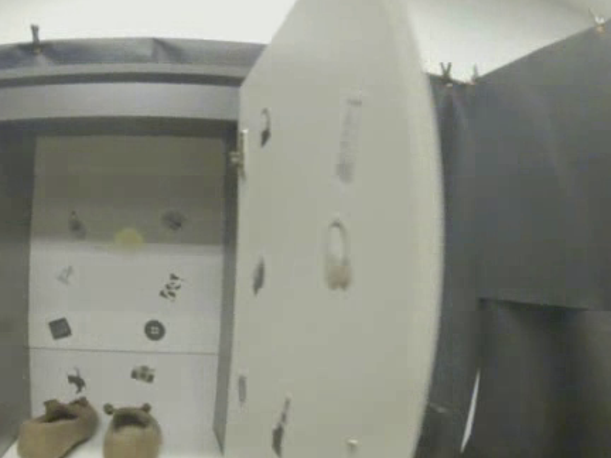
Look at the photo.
### Compute the norm of the vector from the surface at (26, 77) to the surface at (45, 0). Measure in centimeters. Reply in plain English.
The direct distance between the surface at (26, 77) and the surface at (45, 0) works out to 95.1 cm.

### Find the distance between the surface at (464, 211) and the camera. Measure in centimeters. Reply in plain English.
Relative to the camera, the surface at (464, 211) sits at a depth of 120.5 cm.

### What's the 3D distance the surface at (464, 211) to the surface at (31, 241) (centimeters)? Reply in plain English.
The vector from the surface at (464, 211) to the surface at (31, 241) has a length of 105.5 cm.

### Between the surface at (483, 225) and the surface at (125, 451), how far is it (centimeters)? Reply in plain English.
The actual distance between the surface at (125, 451) and the surface at (483, 225) is close to 107.3 cm.

### So how far away from us is the surface at (86, 445) in this picture (centimeters)? Reply in plain English.
From the lens, the surface at (86, 445) is about 58.1 cm away.

### Tell me which of the surface at (26, 77) and the surface at (45, 0) is more distant from the lens. Reply in plain English.
Comparing the surface at (45, 0) and the surface at (26, 77), the more distant object is the surface at (45, 0).

### Which is farther away in this picture, the surface at (31, 241) or the surface at (483, 225)? Reply in plain English.
Of the surface at (31, 241) and the surface at (483, 225), the one farther from the camera is the surface at (483, 225).

